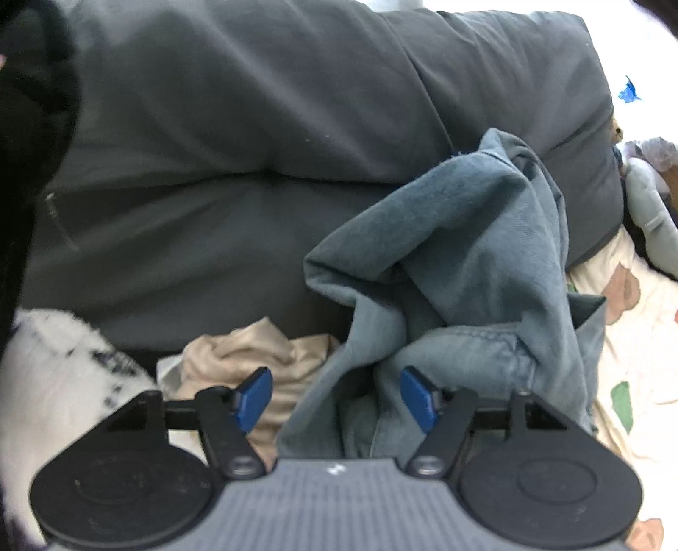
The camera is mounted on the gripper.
1. I want to know how far the point at (112, 129) is from the camera.
(A) 1.7in
(B) 4.2in
(C) 6.6in
(D) 2.7in
C
2. please estimate depth for the point at (212, 284)
(A) 9.6in
(B) 1.1in
(C) 2.2in
(D) 4.6in
A
3. Q: distance between the point at (411, 345) and the point at (212, 284)?
(A) 12.9in
(B) 25.5in
(C) 50.6in
(D) 6.5in
D
4. I'd like the distance from the camera to the point at (411, 345).
(A) 16.0in
(B) 8.9in
(C) 28.6in
B
5. Tell me how far into the scene the point at (505, 379) sits, measured from the camera.
(A) 25.3in
(B) 51.0in
(C) 12.6in
(D) 6.2in
D
6. If you stretched a string from the point at (112, 129) straight to the point at (366, 152), how long would it be?
(A) 8.5in
(B) 4.0in
A
7. How far from the camera would you say the point at (366, 152) is?
(A) 10.1in
(B) 14.9in
A
8. Taking 20in as the threshold, is the point at (391, 293) beyond it from the camera?
(A) Yes
(B) No
B
